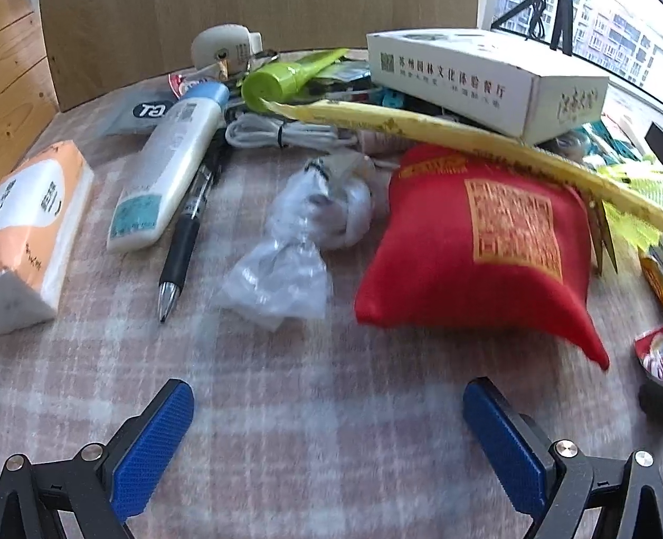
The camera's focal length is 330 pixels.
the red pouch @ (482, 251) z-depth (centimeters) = 9.4
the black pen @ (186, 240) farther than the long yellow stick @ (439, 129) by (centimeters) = 2.7
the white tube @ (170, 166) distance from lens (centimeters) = 14.9
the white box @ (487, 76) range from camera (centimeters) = 11.3
